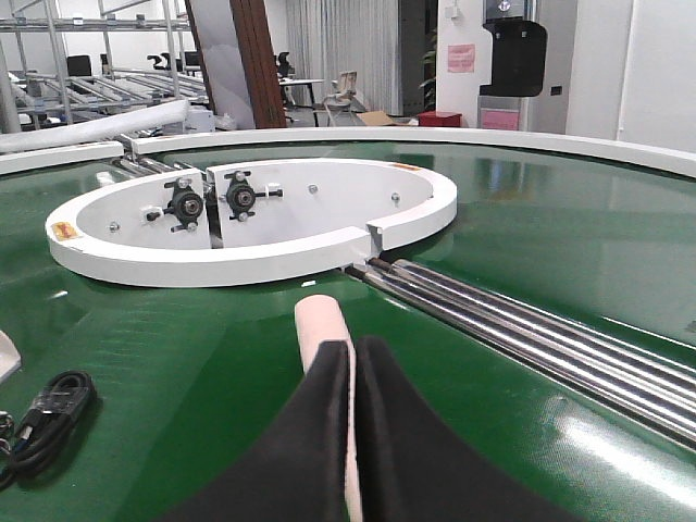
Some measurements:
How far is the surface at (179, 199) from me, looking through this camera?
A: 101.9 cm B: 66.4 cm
A
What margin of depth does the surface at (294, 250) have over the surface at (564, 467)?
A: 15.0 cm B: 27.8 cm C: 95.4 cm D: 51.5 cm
B
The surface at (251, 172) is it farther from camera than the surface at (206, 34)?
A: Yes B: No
B
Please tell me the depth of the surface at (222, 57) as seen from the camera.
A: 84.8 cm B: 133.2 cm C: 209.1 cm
C
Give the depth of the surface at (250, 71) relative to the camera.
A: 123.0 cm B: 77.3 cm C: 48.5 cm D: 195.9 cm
D
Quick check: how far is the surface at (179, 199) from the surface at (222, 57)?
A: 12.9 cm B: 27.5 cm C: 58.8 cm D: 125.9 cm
D
